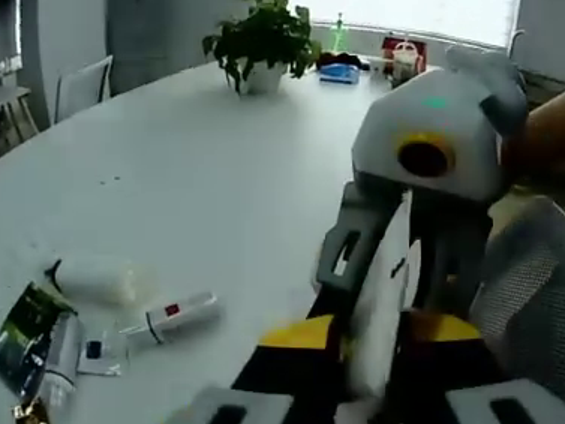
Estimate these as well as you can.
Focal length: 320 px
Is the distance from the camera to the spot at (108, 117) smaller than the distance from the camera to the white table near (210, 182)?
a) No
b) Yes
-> a)
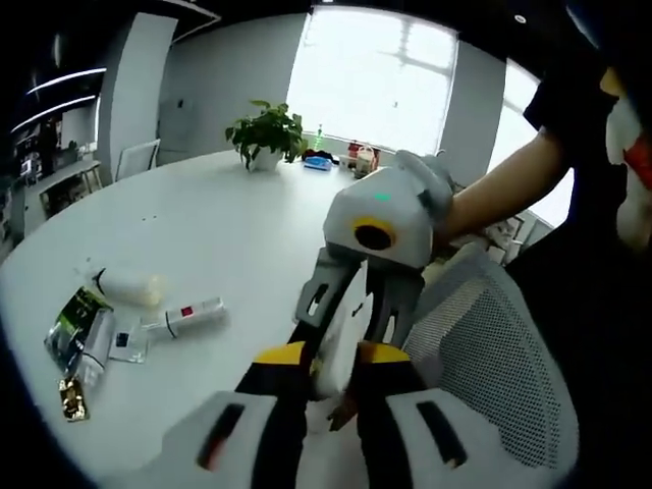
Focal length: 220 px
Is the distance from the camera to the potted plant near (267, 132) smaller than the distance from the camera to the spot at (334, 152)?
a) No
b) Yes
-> b)
